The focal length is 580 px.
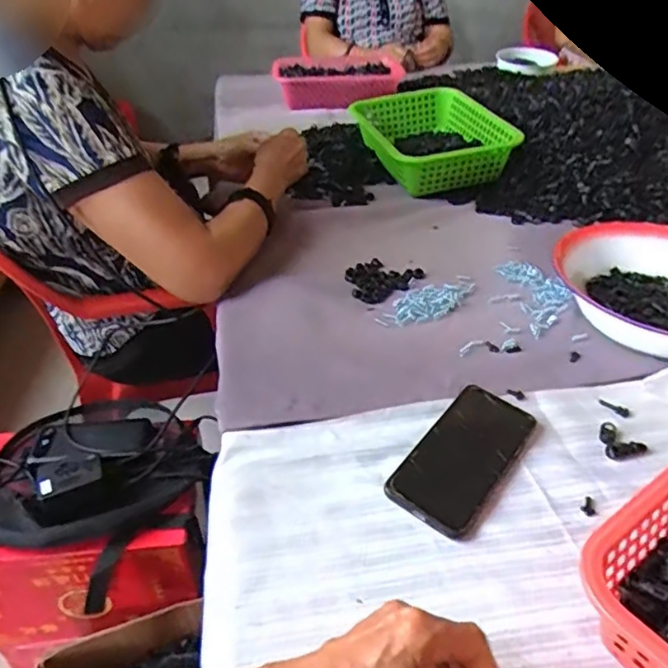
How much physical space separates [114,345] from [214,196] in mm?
299

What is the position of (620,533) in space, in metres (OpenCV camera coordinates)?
(0.186, 0.130, 0.377)

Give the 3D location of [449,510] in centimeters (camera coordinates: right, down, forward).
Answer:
(9.4, 14.3, 47.2)

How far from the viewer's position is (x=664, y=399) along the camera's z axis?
566 mm

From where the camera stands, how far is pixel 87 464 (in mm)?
709

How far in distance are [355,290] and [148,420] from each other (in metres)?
0.347

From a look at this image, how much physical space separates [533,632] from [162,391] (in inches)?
23.84

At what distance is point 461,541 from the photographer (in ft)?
1.493

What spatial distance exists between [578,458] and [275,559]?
0.279 meters

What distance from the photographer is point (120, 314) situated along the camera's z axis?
2.492 feet

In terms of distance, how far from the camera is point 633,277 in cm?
72.2

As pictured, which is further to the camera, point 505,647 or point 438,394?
point 438,394

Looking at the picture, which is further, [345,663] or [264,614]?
[264,614]

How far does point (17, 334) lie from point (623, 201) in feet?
3.688

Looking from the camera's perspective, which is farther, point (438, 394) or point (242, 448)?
point (438, 394)

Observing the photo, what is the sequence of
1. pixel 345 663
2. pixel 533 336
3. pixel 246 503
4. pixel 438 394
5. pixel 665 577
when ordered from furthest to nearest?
pixel 533 336
pixel 438 394
pixel 246 503
pixel 665 577
pixel 345 663

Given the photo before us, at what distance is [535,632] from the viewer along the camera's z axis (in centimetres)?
40.1

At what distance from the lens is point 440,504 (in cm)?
47.3

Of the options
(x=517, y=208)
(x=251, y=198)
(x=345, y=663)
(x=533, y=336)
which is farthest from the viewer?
(x=517, y=208)

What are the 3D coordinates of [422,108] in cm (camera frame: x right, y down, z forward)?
(16.4, -41.8, 107.4)

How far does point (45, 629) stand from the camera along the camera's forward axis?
0.727m

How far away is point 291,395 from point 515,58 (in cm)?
134.5

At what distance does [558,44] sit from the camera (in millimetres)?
1751
